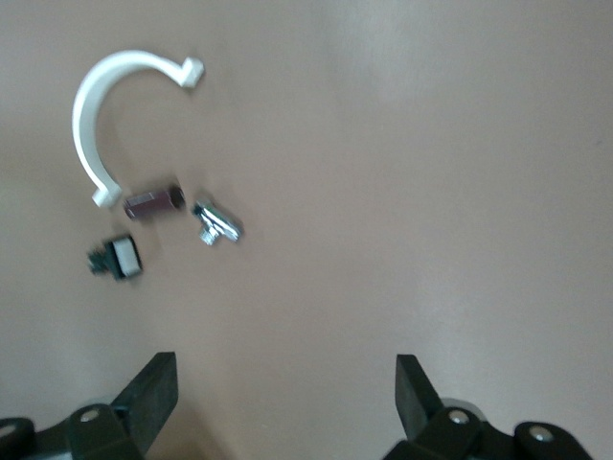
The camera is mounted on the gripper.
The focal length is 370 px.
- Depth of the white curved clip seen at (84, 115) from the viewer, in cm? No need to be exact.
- ~42cm.
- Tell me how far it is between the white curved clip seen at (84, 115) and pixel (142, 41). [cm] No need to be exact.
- ~11cm.
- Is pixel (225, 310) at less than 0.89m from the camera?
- Yes.
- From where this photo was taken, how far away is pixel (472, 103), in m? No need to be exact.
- ~0.36m.
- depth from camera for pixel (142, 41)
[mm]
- ~407mm.
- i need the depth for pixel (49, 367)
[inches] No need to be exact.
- ~20in.
